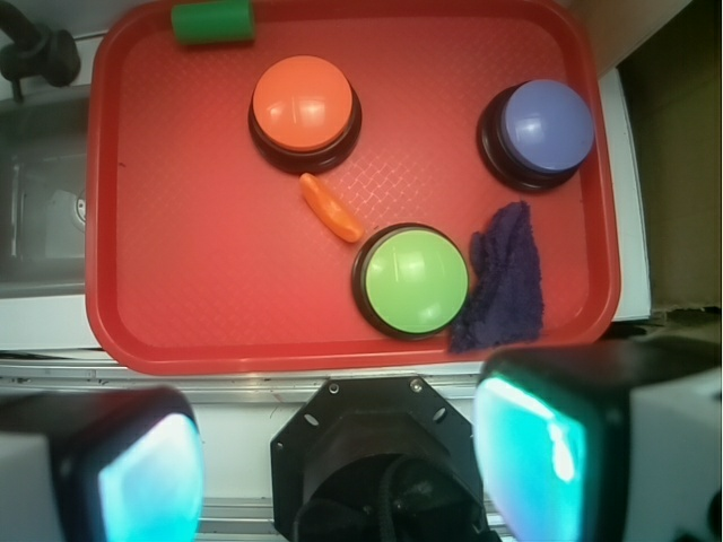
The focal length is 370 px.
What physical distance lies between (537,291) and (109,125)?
1.126 ft

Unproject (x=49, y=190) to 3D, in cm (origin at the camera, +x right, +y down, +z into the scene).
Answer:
(-23.5, -6.9, 28.0)

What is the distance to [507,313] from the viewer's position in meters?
0.261

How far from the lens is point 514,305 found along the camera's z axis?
26.3cm

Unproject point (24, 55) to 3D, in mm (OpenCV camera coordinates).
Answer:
(-243, -168, 249)

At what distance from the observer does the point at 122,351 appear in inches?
10.09

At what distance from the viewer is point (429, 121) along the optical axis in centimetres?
28.4

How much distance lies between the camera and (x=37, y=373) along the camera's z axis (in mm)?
273

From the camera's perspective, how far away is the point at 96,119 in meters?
0.265

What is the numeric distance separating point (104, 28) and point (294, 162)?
0.199 m

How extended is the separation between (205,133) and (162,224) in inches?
2.99

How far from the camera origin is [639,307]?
0.285 m

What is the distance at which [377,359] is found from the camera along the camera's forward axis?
26.0cm

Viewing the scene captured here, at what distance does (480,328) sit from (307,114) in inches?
7.47

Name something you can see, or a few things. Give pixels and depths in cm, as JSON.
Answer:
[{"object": "crescent", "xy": [330, 207], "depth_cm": 26.4}, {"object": "orange button", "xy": [302, 107], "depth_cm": 25.4}]
